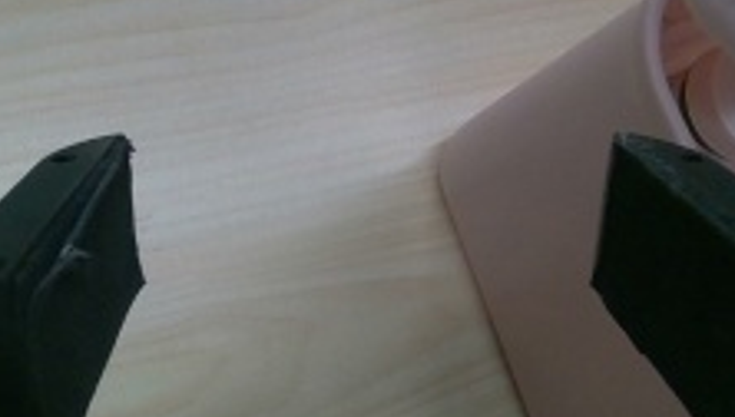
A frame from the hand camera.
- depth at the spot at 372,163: 258 mm
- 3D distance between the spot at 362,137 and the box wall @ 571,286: 88 mm
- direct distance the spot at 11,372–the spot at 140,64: 188 mm
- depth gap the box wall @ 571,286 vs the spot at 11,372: 146 mm
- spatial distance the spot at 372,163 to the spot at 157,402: 107 mm
